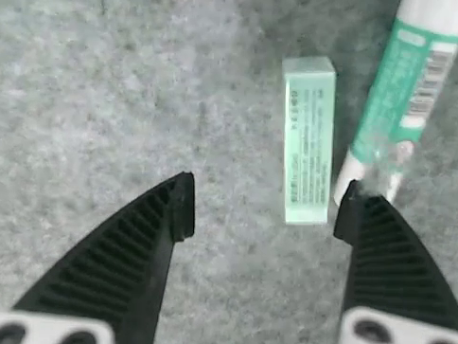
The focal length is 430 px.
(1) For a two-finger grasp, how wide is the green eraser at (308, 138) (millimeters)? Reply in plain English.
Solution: The real-world width of the green eraser at (308, 138) is close to 17mm.
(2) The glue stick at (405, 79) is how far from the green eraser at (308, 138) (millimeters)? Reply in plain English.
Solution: From the green eraser at (308, 138) to the glue stick at (405, 79) it is 36mm.
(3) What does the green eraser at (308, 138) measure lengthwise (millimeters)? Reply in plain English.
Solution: From one end to the other, the green eraser at (308, 138) is roughly 62mm.
